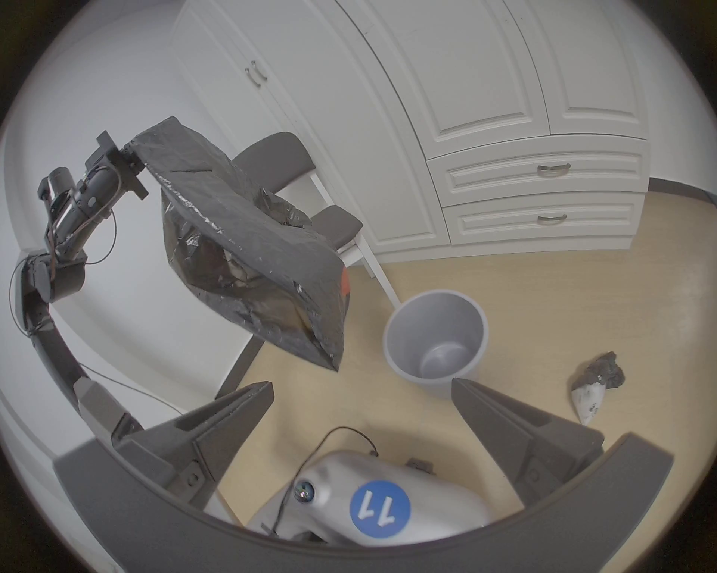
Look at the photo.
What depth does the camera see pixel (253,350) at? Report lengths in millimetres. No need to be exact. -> 1044 millimetres.
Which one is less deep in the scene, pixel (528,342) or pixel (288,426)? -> Pixel (528,342).
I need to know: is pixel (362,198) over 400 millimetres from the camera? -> Yes
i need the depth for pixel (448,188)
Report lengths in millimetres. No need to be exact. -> The depth is 588 millimetres.
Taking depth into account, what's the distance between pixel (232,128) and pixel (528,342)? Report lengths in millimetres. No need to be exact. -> ~1452 millimetres
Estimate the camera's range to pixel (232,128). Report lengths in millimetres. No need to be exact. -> The depth is 661 millimetres.
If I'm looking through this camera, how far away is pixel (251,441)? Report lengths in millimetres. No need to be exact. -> Its depth is about 645 millimetres.
